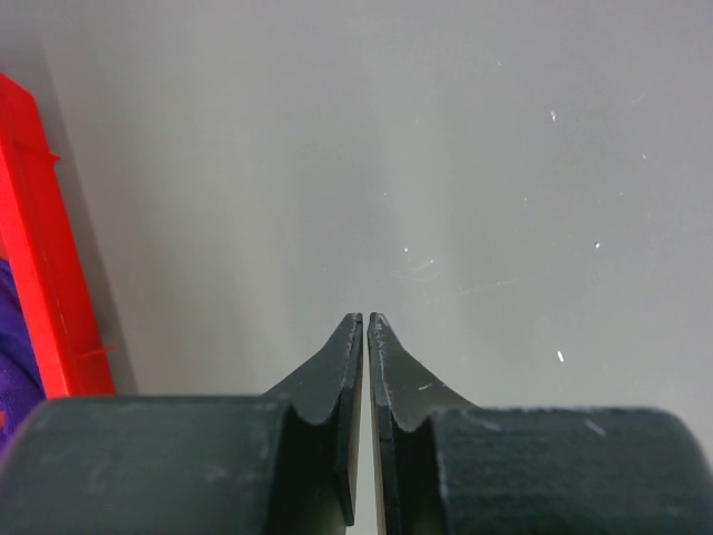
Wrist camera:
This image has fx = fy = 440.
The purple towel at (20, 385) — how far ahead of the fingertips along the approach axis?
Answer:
35 millimetres
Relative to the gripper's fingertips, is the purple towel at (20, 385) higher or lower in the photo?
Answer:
lower
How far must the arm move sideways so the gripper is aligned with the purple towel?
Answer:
left: 216 millimetres
